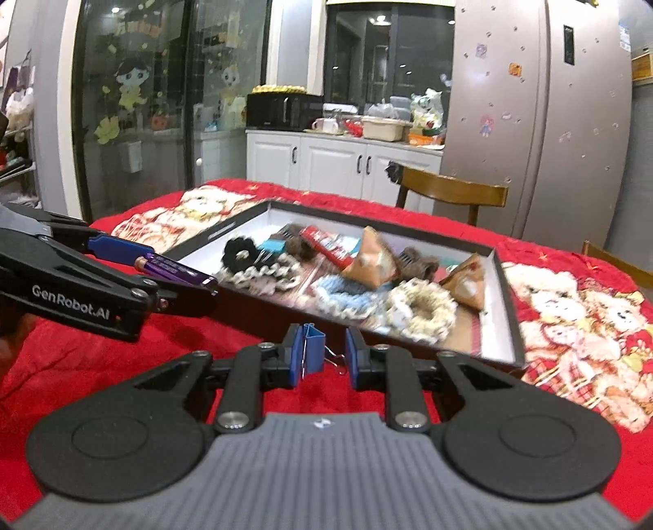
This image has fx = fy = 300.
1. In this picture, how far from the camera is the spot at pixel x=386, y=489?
4 cm
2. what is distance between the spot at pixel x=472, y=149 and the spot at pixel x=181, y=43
174 cm
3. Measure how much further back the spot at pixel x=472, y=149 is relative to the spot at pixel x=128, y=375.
98 cm
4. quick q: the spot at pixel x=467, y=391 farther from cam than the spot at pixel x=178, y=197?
no
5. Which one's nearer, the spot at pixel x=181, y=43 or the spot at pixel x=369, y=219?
the spot at pixel x=369, y=219
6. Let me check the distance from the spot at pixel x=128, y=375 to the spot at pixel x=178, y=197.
45 cm
